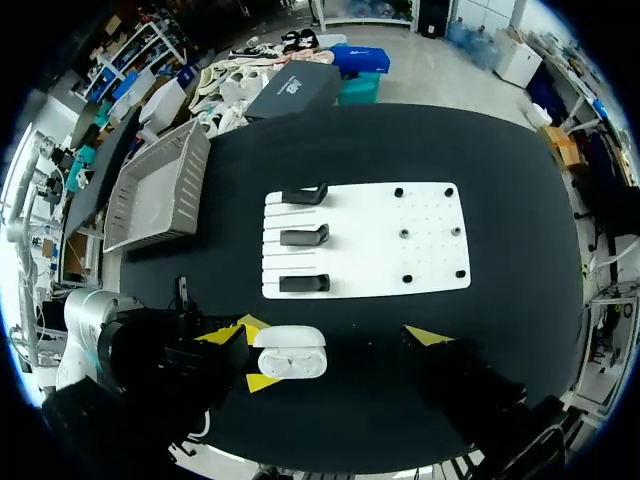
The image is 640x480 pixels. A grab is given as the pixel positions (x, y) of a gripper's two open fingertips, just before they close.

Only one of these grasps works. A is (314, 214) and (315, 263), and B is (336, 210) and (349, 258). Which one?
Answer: A

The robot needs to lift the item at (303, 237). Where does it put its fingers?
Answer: [[307, 224], [308, 255]]

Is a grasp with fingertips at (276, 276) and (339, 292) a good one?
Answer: Yes

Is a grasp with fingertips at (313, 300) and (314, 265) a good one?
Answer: Yes

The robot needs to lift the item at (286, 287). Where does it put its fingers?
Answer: [[307, 268], [308, 299]]

